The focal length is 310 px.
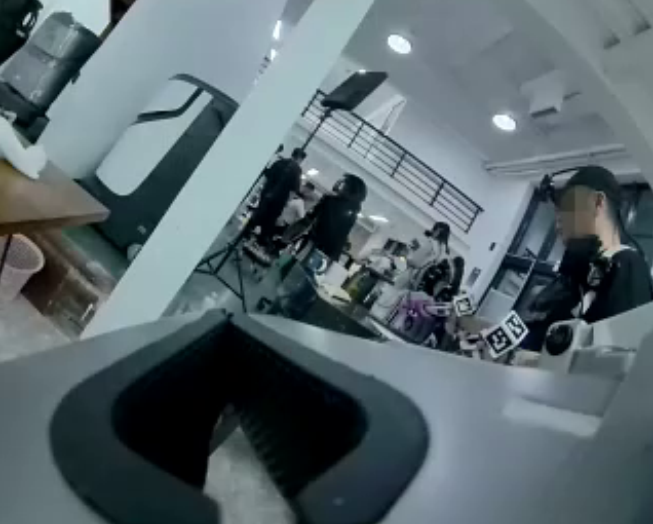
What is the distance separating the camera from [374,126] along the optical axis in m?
6.832

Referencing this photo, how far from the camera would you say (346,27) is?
41.06 inches

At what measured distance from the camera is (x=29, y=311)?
98.5cm

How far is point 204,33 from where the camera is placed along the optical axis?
5.449 ft

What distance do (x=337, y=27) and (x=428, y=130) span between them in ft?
23.025

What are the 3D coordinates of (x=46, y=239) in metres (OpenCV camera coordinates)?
(-1.169, -0.016, 0.991)

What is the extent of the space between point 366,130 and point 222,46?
5.188 m

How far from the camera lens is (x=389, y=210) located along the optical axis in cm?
732.6

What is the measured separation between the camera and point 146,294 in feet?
3.574

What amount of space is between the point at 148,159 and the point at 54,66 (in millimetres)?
1563

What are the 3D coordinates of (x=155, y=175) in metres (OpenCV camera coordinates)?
(-0.869, -0.414, 1.382)

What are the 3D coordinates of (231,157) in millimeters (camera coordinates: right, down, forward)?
(-340, -376, 1052)

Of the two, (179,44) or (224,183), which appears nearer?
(224,183)

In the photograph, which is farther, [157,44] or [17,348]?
[157,44]

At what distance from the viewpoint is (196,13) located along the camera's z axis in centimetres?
138.5

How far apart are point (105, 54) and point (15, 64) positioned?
64.25 inches

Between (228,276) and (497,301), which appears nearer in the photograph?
(228,276)

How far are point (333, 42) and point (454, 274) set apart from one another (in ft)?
9.968

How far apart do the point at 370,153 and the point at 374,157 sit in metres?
0.138

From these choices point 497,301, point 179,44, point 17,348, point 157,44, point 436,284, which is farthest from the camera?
point 497,301

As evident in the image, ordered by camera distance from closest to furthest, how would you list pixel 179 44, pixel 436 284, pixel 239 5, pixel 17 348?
pixel 17 348
pixel 179 44
pixel 239 5
pixel 436 284

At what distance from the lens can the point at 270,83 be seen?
1.024 metres

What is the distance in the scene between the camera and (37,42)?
1.358 m
